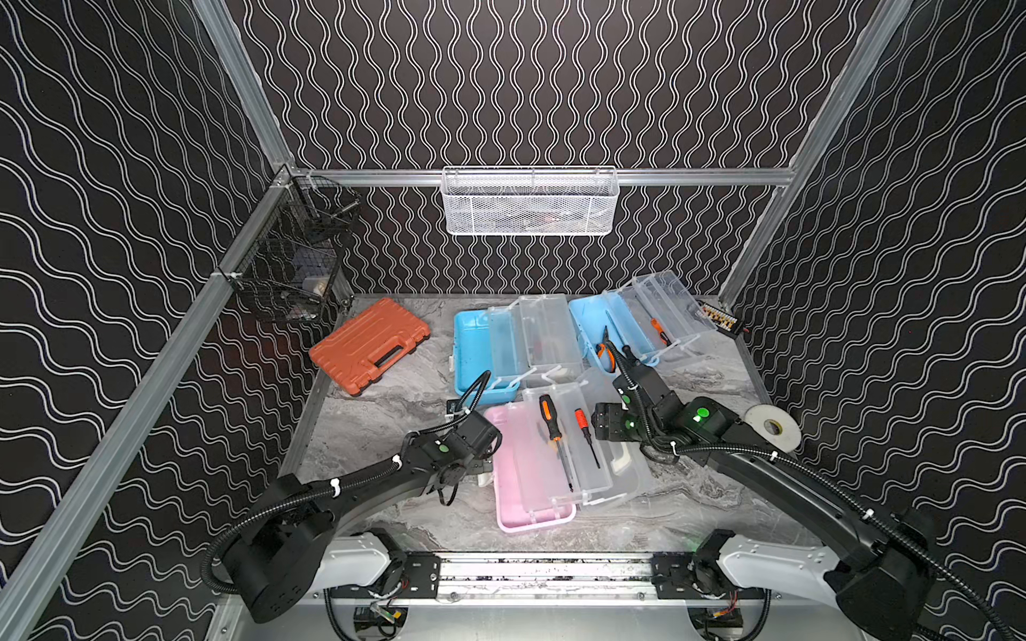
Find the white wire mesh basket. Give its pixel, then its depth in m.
(513, 201), 0.612 m
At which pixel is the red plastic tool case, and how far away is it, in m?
(357, 354), 1.028 m
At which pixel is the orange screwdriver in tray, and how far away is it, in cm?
(654, 322), 103.2 cm
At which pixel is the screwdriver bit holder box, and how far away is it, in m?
(726, 322), 1.136 m
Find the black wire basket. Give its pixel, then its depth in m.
(294, 255), 0.922 m
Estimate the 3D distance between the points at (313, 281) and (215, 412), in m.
0.305
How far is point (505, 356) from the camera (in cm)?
106.8
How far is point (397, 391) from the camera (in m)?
1.020
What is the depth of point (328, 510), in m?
0.449
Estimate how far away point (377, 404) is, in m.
0.996
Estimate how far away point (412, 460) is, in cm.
57.7
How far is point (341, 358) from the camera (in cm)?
101.9
